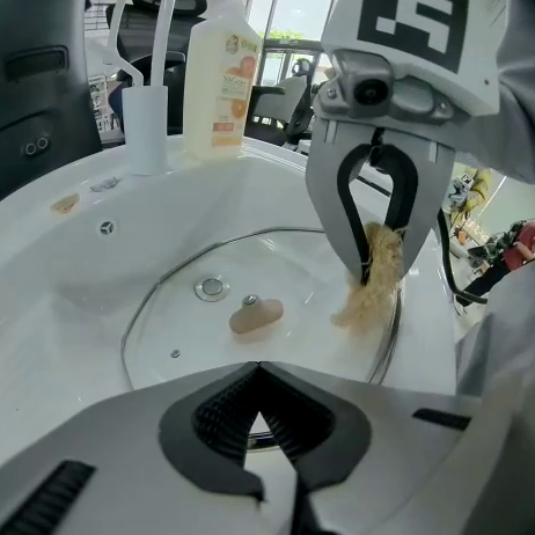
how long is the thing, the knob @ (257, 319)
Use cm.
7.6 cm
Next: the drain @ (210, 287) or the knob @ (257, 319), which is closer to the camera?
the knob
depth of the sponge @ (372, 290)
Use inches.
3.7 in
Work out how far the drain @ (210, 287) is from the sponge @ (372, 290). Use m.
0.252 m
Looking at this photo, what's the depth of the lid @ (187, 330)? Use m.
0.240 m
